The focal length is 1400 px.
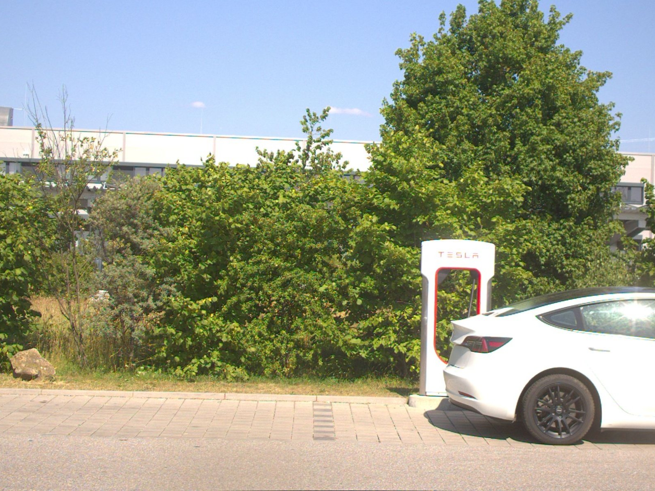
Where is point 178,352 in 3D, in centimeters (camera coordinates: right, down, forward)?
(-189, 136, 1784)

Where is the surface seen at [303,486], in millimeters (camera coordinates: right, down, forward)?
(-164, 1612, 9431)

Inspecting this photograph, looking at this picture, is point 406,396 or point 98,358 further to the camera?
point 98,358

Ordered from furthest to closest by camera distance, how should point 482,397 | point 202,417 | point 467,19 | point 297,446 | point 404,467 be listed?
point 467,19
point 202,417
point 482,397
point 297,446
point 404,467

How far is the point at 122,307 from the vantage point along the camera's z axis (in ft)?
56.9

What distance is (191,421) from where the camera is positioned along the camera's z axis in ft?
44.7

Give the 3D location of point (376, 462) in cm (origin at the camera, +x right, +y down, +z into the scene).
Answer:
(38, 168, 1095)

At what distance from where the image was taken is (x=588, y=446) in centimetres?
1283

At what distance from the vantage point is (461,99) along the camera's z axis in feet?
66.3

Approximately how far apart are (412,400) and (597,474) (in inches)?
188

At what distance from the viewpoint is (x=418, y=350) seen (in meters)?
17.6

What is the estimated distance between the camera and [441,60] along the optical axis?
20988 mm

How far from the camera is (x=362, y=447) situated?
39.3ft

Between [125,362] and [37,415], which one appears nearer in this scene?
[37,415]

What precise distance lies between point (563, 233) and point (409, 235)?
335cm

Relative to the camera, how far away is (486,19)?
833 inches

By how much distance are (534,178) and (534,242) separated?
90cm

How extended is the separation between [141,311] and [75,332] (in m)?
3.17

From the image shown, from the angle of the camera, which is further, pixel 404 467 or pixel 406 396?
pixel 406 396

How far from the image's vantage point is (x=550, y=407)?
12.8 metres

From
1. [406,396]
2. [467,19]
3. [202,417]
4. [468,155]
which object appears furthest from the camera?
[467,19]

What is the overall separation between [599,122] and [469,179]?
2.00 metres

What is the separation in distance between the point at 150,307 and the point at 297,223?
2.12 m
